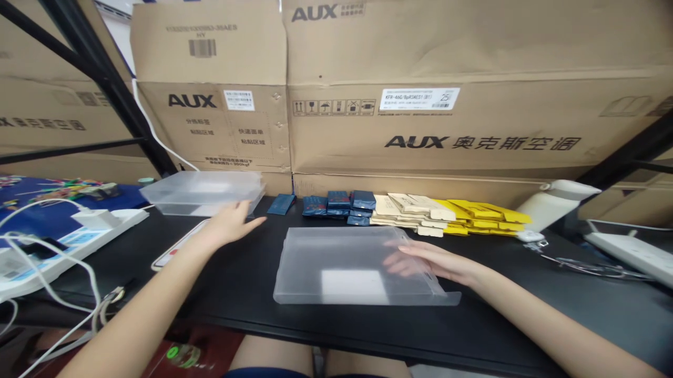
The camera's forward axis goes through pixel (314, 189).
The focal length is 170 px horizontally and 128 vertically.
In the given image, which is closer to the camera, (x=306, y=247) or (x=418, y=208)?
(x=306, y=247)

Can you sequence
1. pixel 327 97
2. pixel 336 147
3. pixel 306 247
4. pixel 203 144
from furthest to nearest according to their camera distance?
1. pixel 203 144
2. pixel 336 147
3. pixel 327 97
4. pixel 306 247

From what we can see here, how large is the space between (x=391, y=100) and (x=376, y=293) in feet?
1.558

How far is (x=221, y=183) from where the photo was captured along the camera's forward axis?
0.491 meters

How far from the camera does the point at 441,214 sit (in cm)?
38.2

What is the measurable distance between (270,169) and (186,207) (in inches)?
10.77

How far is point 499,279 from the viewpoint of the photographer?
0.235m

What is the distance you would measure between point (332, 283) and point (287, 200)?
12.03 inches

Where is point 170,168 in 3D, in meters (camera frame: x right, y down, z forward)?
(-0.460, -0.091, 0.530)

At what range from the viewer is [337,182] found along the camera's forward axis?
492mm

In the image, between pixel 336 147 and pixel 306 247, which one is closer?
pixel 306 247

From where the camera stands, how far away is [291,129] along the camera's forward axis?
1.348ft

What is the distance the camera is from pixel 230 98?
0.377 meters

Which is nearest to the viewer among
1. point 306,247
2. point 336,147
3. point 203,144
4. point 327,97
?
point 306,247

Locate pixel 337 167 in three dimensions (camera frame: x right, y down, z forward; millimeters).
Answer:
(64, -80, 456)

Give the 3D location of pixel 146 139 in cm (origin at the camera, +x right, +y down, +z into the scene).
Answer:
(-45.8, -18.2, 45.1)

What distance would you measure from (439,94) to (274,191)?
1.697ft

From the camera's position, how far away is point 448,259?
25.7cm

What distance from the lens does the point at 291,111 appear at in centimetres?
38.6

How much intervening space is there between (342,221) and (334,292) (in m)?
0.207

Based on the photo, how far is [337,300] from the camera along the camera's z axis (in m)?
0.254

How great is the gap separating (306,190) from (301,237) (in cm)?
24.9

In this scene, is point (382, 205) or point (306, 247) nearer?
point (306, 247)
